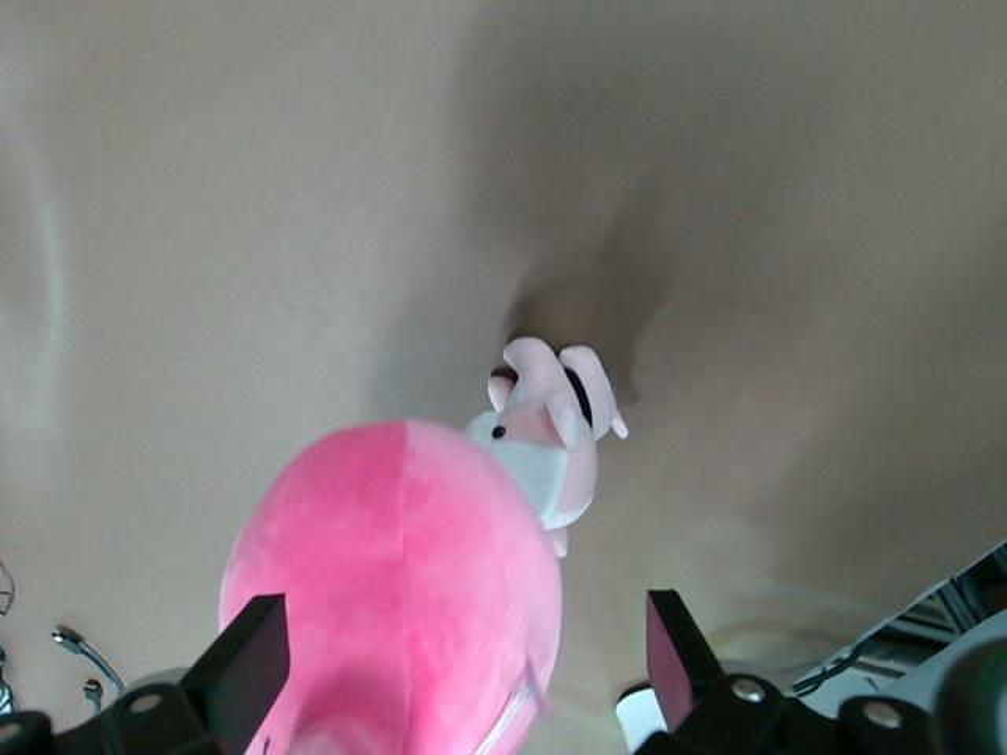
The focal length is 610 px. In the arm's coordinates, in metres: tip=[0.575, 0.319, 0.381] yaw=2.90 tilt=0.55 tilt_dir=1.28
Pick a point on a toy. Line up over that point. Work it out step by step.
Toy: pixel (395, 598)
Going straight down, the gripper lands at: (503, 152)
Error right in the image ≈ -0.022 m
Error up in the image ≈ -0.012 m
Image right, in the arm's axes = (cos(yaw), sin(yaw)) = (cos(2.90), sin(2.90)) = (-0.971, 0.239)
Image up, in the arm's axes = (-sin(yaw), cos(yaw)) = (-0.239, -0.971)
Move = error right * image right + error up * image up = -0.022 * (-0.971, 0.239) + (-0.012) * (-0.239, -0.971) = (0.024, 0.006) m
Goal = tip + move = (0.575, 0.319) + (0.024, 0.006) = (0.599, 0.325) m
Distance to move = sqrt(0.024^2 + 0.006^2) = 0.025 m
Lined up before the move (within 0.02 m)? 0.025 >= 0.02, so no
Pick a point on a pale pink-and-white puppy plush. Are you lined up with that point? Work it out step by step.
Pale pink-and-white puppy plush: pixel (551, 427)
Going straight down, the gripper lands at: (503, 152)
Error right in the image ≈ 0.039 m
Error up in the image ≈ -0.163 m
Image right, in the arm's axes = (cos(yaw), sin(yaw)) = (cos(2.90), sin(2.90)) = (-0.971, 0.239)
Image up, in the arm's axes = (-sin(yaw), cos(yaw)) = (-0.239, -0.971)
Move = error right * image right + error up * image up = 0.039 * (-0.971, 0.239) + (-0.163) * (-0.239, -0.971) = (0.001, 0.168) m
Goal = tip + move = (0.575, 0.319) + (0.001, 0.168) = (0.576, 0.487) m
Distance to move = sqrt(0.001^2 + 0.168^2) = 0.168 m
Lined up (within 0.02 m)? 0.168 >= 0.02, so no
